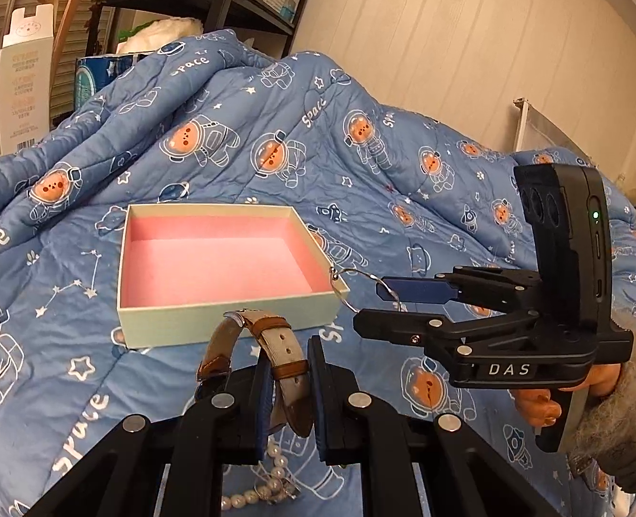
What's the z-distance of the spot at (94,174) from the camera? Tell me briefly. -> 273 millimetres, roughly.
What's the z-distance of the spot at (140,436) from the camera? Tell me briefly. -> 55 millimetres, roughly.
What's the z-distance of the spot at (80,129) from the camera? Tell me briefly. -> 285 millimetres, roughly.
What's the z-distance of the spot at (389,253) from the camera? Tell me briefly. -> 444 millimetres, roughly.
